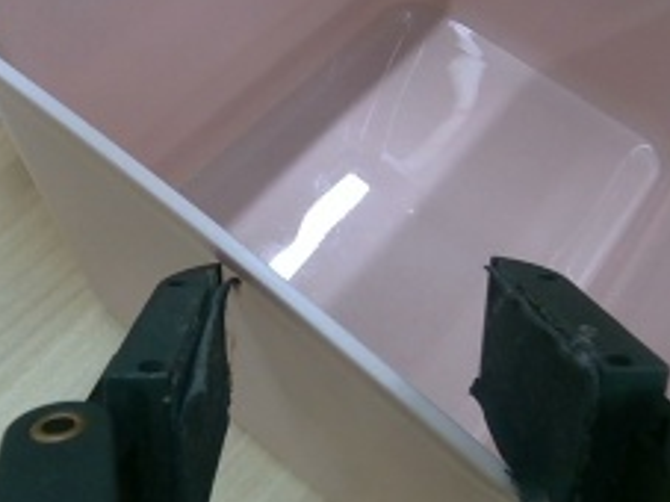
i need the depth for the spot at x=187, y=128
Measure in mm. Looks like 228 millimeters.
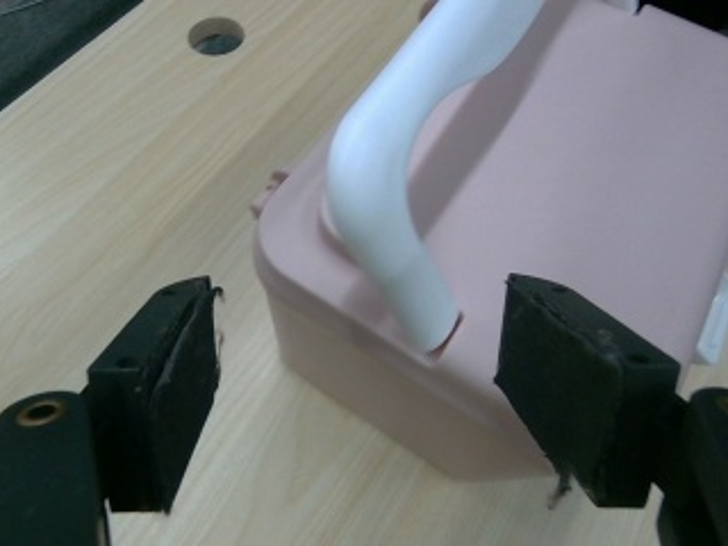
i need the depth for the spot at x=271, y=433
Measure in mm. Looks like 285 millimeters.
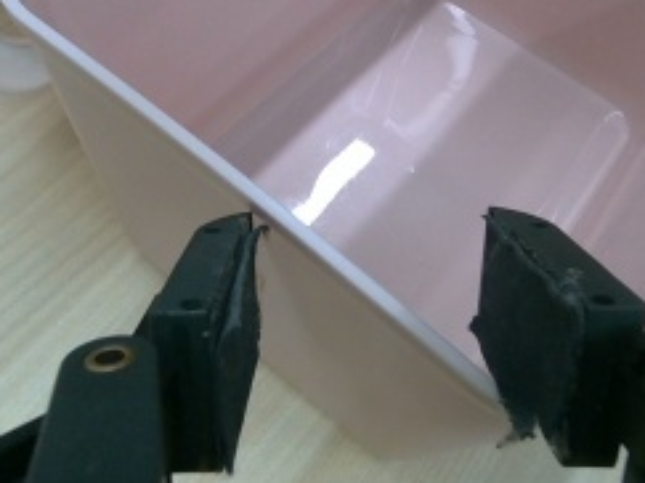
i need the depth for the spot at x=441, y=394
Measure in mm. Looks like 97 millimeters.
